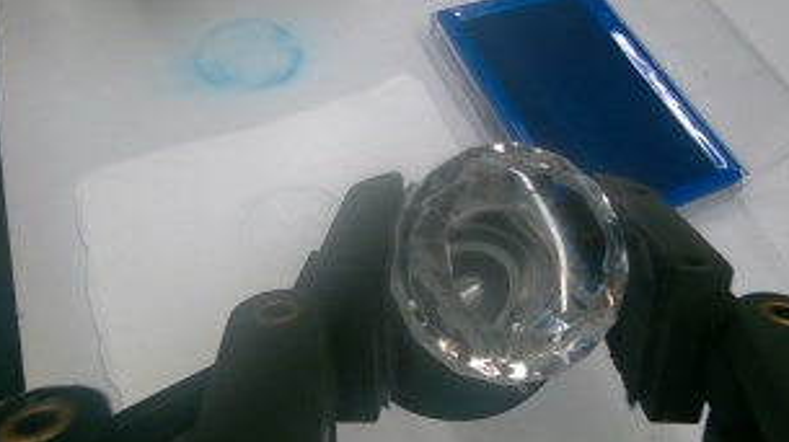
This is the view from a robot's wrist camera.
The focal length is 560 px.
Operator: Seen through the front of a slide of this image, which side holds the round blue imprint, right or left?
Robot: left
Operator: In a selfie-style mirrored version of this photo, is the round blue imprint on the left side?
Robot: no
